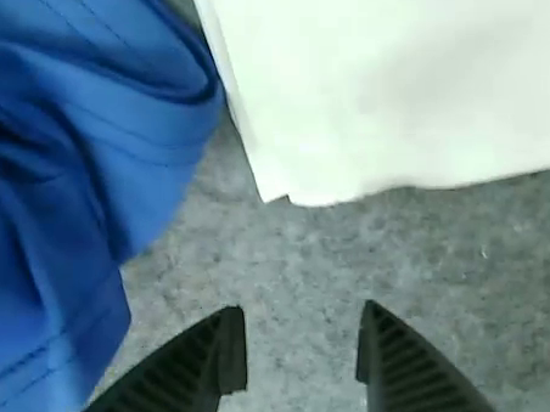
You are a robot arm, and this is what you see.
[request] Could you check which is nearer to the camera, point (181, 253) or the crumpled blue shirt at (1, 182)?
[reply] The crumpled blue shirt at (1, 182).
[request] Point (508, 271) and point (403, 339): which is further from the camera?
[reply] Point (508, 271).
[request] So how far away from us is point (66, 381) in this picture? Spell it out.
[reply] One hundred twenty-four millimetres.
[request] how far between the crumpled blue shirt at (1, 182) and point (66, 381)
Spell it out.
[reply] Forty-seven millimetres.
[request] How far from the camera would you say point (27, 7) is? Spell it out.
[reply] One hundred thirty-two millimetres.
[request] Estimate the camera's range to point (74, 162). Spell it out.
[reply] One hundred thirty-eight millimetres.
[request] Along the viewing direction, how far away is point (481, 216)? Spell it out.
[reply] One hundred sixty-seven millimetres.
